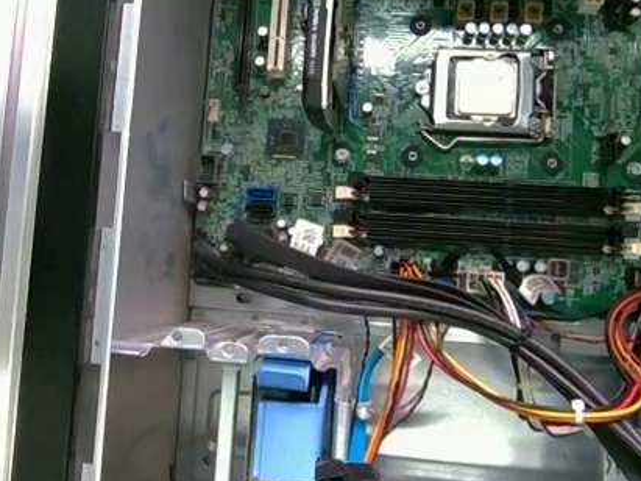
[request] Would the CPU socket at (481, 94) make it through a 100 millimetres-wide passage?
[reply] Yes.
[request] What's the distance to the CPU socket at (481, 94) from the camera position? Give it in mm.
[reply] 337 millimetres or so.
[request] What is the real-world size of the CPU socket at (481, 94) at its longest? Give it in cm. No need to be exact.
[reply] Looks like 7 centimetres.
